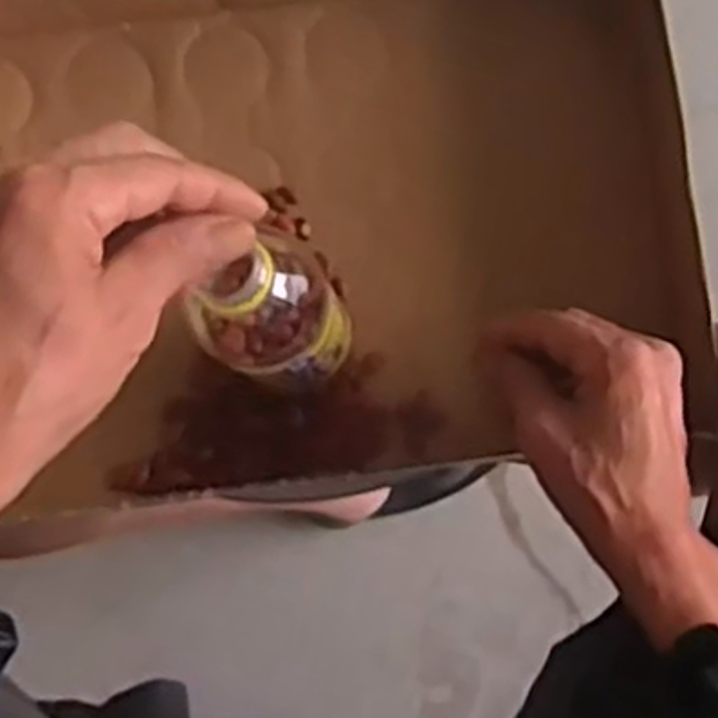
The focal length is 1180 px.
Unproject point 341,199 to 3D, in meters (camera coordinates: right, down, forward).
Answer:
(-0.009, -0.091, 0.676)

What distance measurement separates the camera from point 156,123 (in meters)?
0.682

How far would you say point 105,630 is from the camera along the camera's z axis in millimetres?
1067

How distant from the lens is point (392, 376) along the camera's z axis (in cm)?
65.6

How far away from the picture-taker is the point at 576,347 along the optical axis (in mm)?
533

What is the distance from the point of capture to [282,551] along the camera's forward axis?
107.3 cm

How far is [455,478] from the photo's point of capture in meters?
1.041

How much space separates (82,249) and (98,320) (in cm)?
2.2

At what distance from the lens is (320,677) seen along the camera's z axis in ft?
3.539

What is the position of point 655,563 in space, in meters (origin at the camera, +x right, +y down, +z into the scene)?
(0.128, 0.088, 0.500)

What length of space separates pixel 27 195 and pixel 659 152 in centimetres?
35.0

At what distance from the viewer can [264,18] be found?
2.196 ft

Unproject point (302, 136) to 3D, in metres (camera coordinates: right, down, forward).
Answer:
(-0.031, -0.127, 0.677)

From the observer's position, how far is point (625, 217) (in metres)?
0.613
